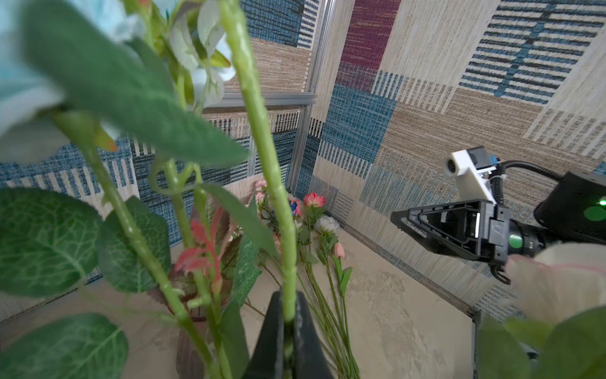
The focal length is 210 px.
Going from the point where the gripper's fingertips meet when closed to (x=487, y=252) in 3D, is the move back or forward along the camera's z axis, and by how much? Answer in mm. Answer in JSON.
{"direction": "forward", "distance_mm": 150}

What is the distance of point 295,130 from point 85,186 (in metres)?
0.627

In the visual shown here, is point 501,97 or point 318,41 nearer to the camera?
point 501,97

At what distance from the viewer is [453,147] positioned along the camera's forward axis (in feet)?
1.808

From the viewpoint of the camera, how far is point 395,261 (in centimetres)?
72.3

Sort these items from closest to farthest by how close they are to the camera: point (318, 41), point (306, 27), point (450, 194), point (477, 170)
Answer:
point (477, 170)
point (450, 194)
point (306, 27)
point (318, 41)

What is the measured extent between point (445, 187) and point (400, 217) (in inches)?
14.65

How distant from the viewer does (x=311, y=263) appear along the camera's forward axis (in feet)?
2.038

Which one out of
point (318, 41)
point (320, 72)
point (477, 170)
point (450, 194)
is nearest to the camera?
point (477, 170)

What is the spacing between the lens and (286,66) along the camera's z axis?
65.4 centimetres

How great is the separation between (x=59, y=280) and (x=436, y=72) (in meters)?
0.703

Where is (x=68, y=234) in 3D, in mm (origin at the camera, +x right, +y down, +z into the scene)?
(-88, 19, 84)

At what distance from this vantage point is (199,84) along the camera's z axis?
0.114m

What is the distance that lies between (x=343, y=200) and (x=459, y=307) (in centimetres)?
45.1

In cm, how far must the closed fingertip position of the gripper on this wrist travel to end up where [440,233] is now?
25.5

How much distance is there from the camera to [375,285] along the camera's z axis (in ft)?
2.002

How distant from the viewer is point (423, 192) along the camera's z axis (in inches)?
24.70

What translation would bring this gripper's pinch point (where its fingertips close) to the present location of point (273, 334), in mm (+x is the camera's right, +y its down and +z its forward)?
(-5, -7, -28)

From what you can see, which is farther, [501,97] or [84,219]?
[501,97]

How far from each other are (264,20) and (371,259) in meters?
0.719

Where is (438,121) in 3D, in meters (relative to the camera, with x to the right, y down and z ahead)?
(0.388, -0.152, 0.556)

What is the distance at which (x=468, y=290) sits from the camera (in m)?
0.619

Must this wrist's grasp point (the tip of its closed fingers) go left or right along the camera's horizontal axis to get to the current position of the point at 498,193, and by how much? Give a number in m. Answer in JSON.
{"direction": "right", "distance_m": 0.274}

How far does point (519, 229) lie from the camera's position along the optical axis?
0.859ft

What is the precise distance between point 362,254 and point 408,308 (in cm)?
18.1

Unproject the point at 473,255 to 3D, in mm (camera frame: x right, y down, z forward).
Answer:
(211, 78, 244)
